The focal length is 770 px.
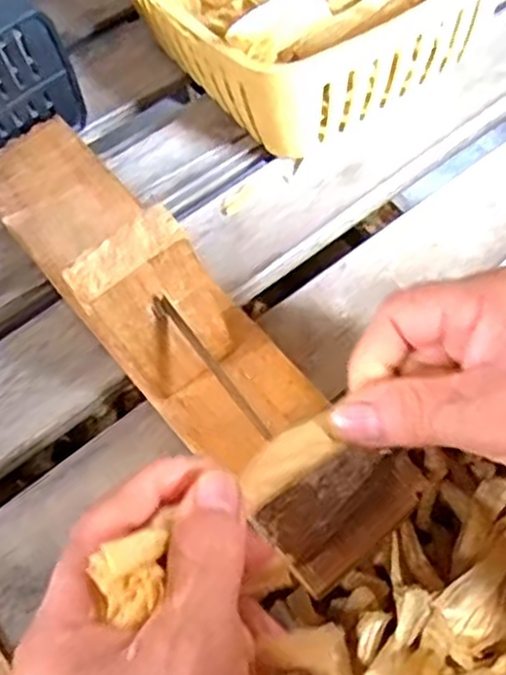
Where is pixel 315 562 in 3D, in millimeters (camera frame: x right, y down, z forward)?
(26, 91, 313)

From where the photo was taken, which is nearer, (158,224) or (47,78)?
(158,224)

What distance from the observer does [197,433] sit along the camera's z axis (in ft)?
1.11

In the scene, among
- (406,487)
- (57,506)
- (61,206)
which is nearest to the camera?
(406,487)

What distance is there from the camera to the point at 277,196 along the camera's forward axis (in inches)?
16.47

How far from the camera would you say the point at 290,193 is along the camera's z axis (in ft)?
1.37

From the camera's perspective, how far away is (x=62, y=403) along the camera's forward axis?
1.237 feet

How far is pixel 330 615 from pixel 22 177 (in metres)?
0.30

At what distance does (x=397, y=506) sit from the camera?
12.63 inches

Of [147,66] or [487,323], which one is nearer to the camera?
[487,323]

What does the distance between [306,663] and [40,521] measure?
0.17 meters

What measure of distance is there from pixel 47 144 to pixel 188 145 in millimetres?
76

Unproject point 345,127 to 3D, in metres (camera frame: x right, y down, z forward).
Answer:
(0.052, -0.118, 0.423)

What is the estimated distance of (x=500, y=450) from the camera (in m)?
0.25

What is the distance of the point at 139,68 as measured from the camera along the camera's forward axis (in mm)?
470

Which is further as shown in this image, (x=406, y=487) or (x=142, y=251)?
(x=406, y=487)

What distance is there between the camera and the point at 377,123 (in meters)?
0.42

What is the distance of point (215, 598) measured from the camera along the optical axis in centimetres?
22.2

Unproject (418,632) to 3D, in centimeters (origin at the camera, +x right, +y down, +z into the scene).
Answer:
(8.8, 15.5, 40.7)

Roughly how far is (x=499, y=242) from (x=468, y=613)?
21.2 centimetres

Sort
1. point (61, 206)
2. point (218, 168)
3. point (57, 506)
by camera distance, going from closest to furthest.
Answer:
point (57, 506), point (61, 206), point (218, 168)

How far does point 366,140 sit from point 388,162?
1.8 centimetres

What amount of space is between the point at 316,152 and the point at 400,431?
205 mm
